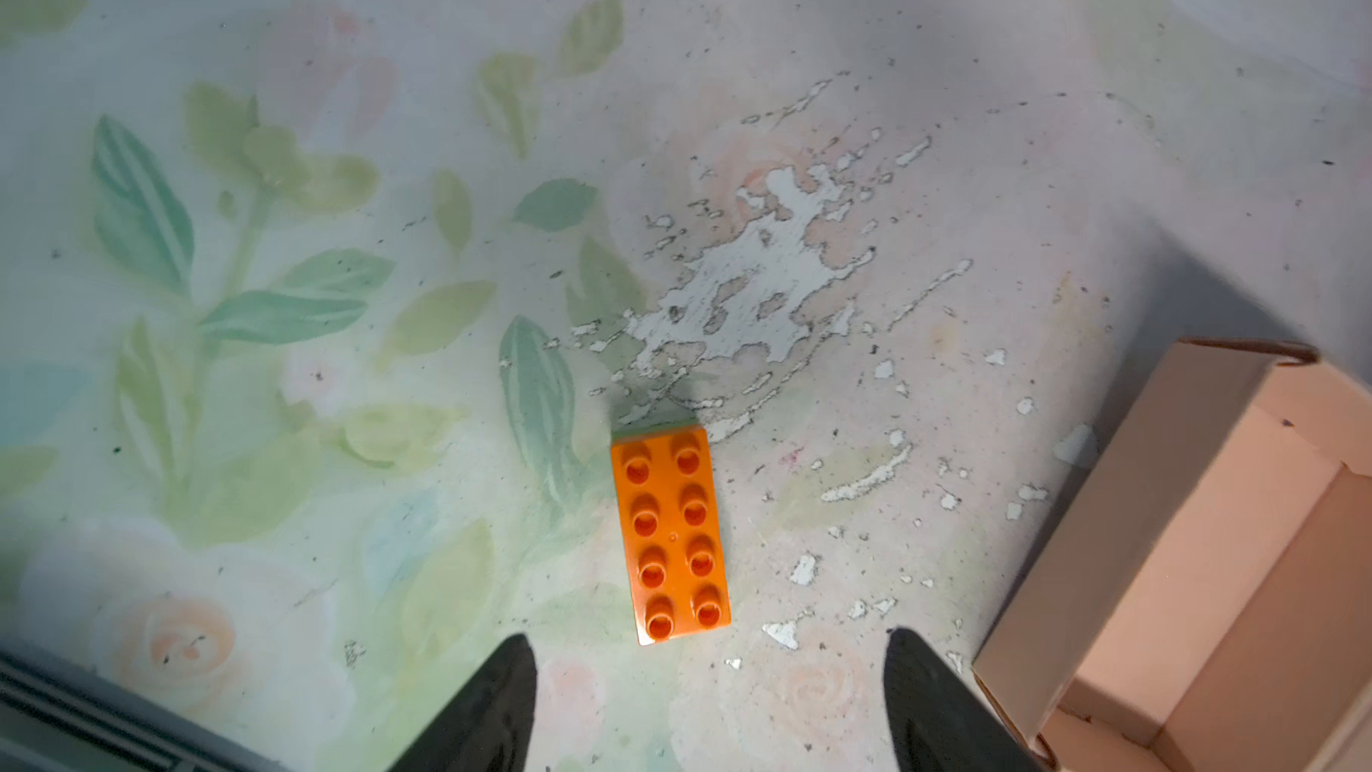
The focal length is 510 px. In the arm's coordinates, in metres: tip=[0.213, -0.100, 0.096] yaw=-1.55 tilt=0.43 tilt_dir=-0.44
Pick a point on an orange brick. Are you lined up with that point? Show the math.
Orange brick: pixel (671, 536)
Spot straight below the gripper: (657, 509)
Offset right in the picture ≈ 0.004 m
Offset up in the picture ≈ -0.009 m
Picture right, in the arm's axes = (cos(yaw), sin(yaw)) = (cos(-1.55), sin(-1.55)) = (0.021, -1.000)
Picture up, in the arm's axes = (-sin(yaw), cos(yaw)) = (1.000, 0.021)
Move = offset right × picture right + offset up × picture up = 0.004 × (0.021, -1.000) + (-0.009) × (1.000, 0.021) = (-0.009, -0.004) m
Goal = tip + move = (0.213, -0.100) + (-0.009, -0.004) = (0.204, -0.104) m
Length of the move = √((-0.009)² + (-0.004)²) = 0.010 m
Lined up (within 0.02 m)? 0.010 < 0.02, so yes
